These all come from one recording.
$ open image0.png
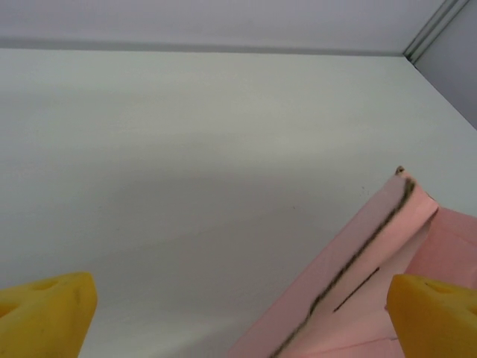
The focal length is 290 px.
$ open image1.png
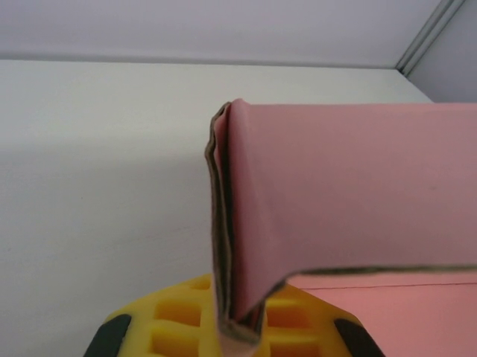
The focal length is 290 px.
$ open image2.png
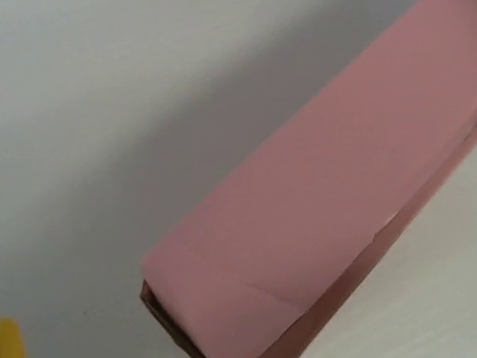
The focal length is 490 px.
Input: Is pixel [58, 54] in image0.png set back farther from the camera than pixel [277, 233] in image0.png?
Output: yes
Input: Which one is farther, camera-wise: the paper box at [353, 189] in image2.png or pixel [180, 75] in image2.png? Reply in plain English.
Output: Of the paper box at [353, 189] in image2.png and pixel [180, 75] in image2.png, the one with the larger depth is pixel [180, 75] in image2.png.
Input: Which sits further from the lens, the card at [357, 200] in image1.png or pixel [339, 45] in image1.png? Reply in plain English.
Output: Comparing how far pixel [339, 45] in image1.png and the card at [357, 200] in image1.png are from the camera, the farther is pixel [339, 45] in image1.png.
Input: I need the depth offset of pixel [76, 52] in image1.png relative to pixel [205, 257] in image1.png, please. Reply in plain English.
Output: Pixel [76, 52] in image1.png is farther from the camera than pixel [205, 257] in image1.png by 0.147 m.
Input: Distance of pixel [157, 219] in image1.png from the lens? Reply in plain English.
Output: Pixel [157, 219] in image1.png appears at a camera distance of 0.263 m.
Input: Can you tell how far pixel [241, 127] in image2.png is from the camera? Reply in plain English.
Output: From the lens, pixel [241, 127] in image2.png is about 0.246 m away.
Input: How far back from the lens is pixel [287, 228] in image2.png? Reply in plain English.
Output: The picture puts pixel [287, 228] in image2.png at a depth of 0.144 m.
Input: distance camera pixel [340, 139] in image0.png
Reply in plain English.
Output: In camera coordinates, pixel [340, 139] in image0.png has a depth of 0.410 m.
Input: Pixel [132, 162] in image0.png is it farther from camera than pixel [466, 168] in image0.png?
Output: no
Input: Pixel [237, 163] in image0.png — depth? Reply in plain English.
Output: Pixel [237, 163] in image0.png appears at a camera distance of 0.332 m.
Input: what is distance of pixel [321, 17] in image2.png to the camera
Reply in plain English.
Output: The estimated depth of pixel [321, 17] in image2.png from the camera is 0.266 m.
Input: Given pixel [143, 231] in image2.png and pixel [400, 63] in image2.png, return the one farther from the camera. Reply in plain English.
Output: Comparing pixel [143, 231] in image2.png with pixel [400, 63] in image2.png, the object at greater depth is pixel [143, 231] in image2.png.
